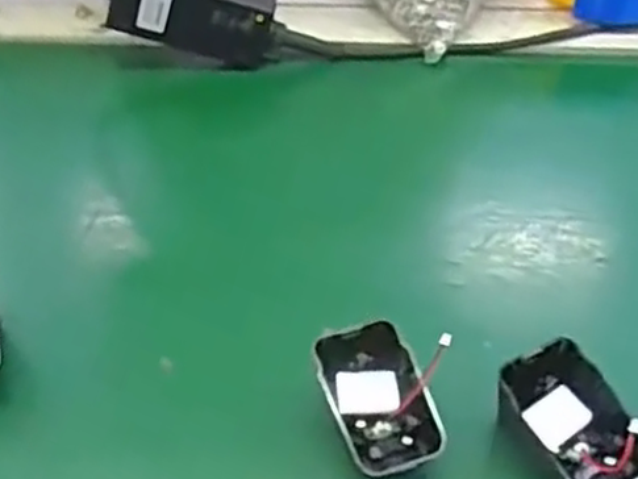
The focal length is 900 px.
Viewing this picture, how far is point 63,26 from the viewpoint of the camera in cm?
69.1

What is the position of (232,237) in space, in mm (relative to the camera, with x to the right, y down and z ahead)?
(-68, -2, 701)

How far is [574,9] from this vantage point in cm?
67.8

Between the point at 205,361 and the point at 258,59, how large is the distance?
0.234 m

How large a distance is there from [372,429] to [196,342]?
11.91 inches

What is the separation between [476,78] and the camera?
677 mm

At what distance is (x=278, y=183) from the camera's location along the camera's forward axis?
0.699 meters

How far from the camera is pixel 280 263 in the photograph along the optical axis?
0.703m

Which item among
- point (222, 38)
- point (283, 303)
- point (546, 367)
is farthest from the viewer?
point (283, 303)

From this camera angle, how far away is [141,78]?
0.692 meters

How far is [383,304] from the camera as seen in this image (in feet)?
2.275

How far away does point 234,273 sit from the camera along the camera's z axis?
0.702 metres

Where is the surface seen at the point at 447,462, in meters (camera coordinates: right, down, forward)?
(0.060, 0.104, 0.426)

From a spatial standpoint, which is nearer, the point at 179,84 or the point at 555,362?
the point at 555,362

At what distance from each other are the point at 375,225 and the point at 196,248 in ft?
0.460

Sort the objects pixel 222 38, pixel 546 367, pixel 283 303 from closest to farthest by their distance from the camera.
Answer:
pixel 546 367
pixel 222 38
pixel 283 303

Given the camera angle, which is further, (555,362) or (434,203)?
(434,203)

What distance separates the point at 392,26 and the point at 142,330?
30.3 cm

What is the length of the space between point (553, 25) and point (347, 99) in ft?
0.531

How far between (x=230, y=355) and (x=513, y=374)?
1.075 ft

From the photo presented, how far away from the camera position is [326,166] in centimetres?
69.8

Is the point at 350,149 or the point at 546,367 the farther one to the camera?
the point at 350,149

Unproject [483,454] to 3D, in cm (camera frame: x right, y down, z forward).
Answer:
(7.7, 10.1, 42.9)
